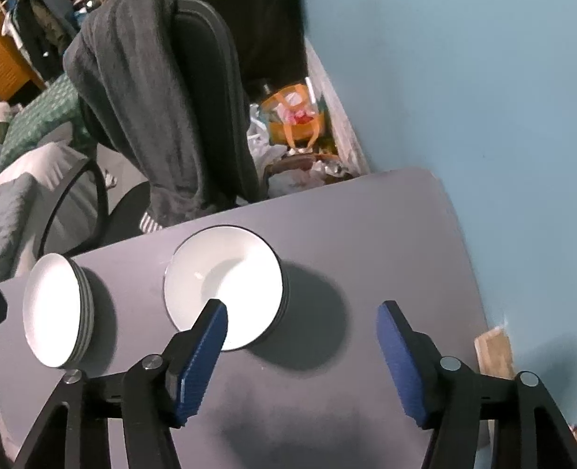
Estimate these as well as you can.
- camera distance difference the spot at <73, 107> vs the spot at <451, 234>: 0.774 metres.
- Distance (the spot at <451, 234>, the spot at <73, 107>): 1.673 metres.
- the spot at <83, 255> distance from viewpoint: 0.379 metres.
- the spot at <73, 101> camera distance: 1.065 metres.
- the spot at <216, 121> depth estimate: 0.378 metres.
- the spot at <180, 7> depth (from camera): 0.255 metres.
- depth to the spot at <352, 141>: 0.743 metres.
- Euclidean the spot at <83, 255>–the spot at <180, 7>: 0.383 metres.
